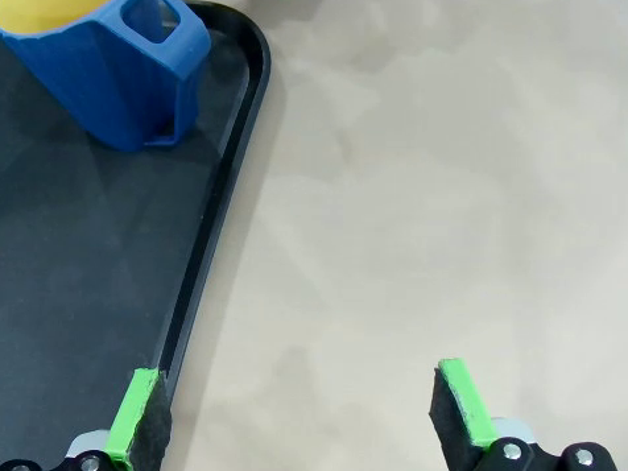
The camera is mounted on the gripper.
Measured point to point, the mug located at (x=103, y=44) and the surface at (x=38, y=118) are one hundred thirty-two millimetres apart.
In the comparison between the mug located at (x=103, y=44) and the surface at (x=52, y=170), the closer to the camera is the mug located at (x=103, y=44).
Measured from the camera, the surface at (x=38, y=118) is two hundred seventy-four millimetres away.
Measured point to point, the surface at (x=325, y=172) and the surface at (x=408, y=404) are one hundred thirty-eight millimetres apart.
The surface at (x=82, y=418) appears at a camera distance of two hundred nineteen millimetres.
